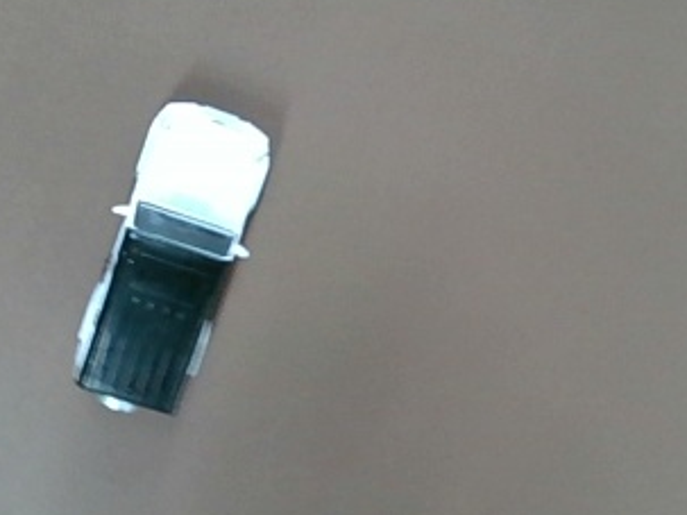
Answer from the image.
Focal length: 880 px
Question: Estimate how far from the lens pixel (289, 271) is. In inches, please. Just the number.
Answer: 15.6

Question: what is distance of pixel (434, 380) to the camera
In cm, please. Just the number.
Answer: 42.0

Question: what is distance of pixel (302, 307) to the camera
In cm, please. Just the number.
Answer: 40.1

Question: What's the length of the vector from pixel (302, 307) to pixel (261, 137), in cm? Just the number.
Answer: 8.2

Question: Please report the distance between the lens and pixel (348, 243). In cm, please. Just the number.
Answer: 39.6

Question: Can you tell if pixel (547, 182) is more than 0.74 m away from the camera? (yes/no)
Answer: No.

